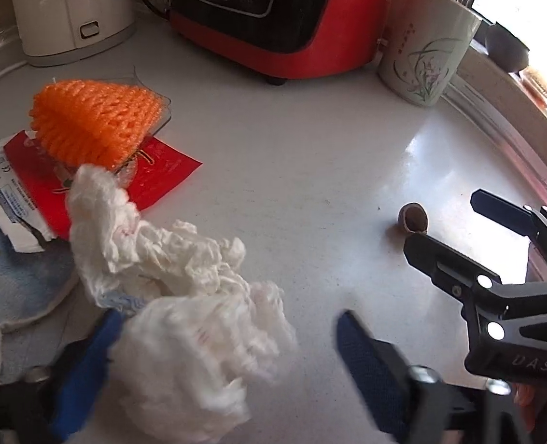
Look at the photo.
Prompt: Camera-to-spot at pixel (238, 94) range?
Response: 0.234 meters

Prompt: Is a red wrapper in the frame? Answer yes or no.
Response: yes

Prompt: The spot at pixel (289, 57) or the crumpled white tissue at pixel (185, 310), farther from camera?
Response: the spot at pixel (289, 57)

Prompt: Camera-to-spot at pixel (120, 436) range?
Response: 0.094 meters

